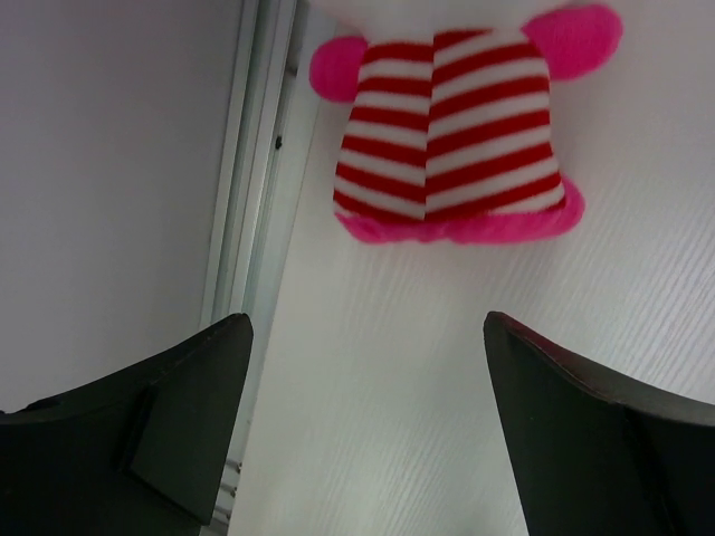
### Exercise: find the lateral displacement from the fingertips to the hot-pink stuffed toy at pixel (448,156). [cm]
right 2.8 cm

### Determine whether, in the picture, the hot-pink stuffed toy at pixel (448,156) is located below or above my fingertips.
above

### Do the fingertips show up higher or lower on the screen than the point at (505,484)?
higher

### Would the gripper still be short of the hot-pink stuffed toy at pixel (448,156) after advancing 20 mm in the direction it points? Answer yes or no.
yes

